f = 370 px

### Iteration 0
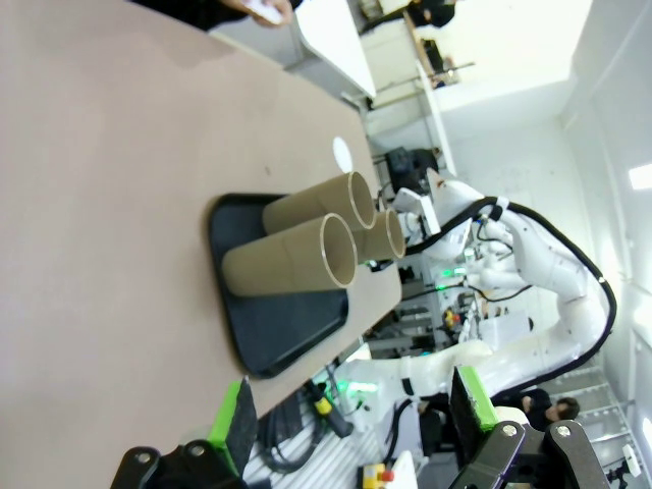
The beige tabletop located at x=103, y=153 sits 34 cm from the camera.
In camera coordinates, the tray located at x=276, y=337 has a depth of 54 cm.
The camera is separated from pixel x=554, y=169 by 416 cm.
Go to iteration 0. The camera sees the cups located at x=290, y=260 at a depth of 40 cm.
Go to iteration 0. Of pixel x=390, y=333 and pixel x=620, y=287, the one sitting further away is pixel x=620, y=287.

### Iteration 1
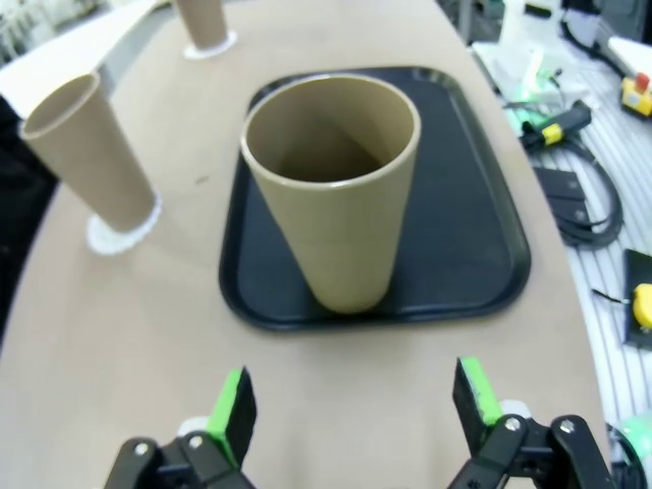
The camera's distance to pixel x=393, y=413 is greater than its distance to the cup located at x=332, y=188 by 10 cm.
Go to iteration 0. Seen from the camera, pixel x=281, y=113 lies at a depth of 69 cm.
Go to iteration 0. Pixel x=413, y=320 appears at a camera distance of 267 cm.
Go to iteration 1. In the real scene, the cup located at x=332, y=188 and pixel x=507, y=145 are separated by 31 cm, point to point.
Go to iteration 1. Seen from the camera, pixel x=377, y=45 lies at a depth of 50 cm.
